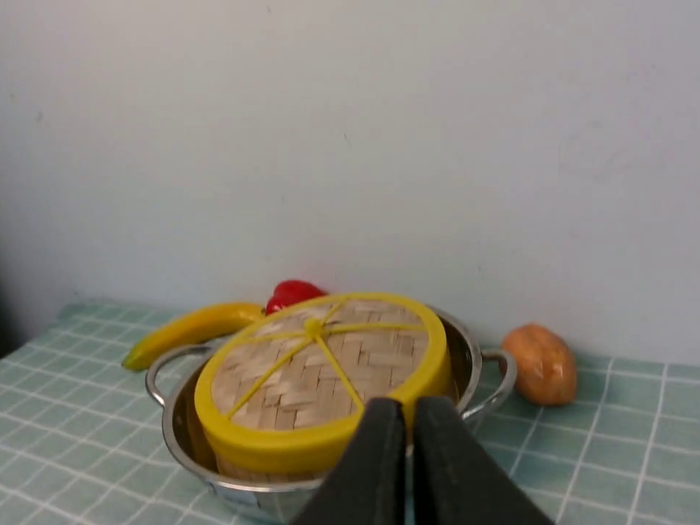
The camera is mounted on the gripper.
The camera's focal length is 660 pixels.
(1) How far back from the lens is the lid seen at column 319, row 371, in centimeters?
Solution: Looking through the camera, the lid seen at column 319, row 371 is about 54.1 centimeters away.
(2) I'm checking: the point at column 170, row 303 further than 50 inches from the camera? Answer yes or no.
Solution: no
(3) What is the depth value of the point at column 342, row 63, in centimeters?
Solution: The depth of the point at column 342, row 63 is 64.7 centimeters.
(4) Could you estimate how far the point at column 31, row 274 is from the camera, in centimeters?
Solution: The depth of the point at column 31, row 274 is 110.7 centimeters.
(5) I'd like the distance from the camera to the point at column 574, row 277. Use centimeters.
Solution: The depth of the point at column 574, row 277 is 62.4 centimeters.
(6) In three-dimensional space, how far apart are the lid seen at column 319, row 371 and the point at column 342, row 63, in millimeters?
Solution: A straight line from the lid seen at column 319, row 371 to the point at column 342, row 63 would be 301 millimeters long.
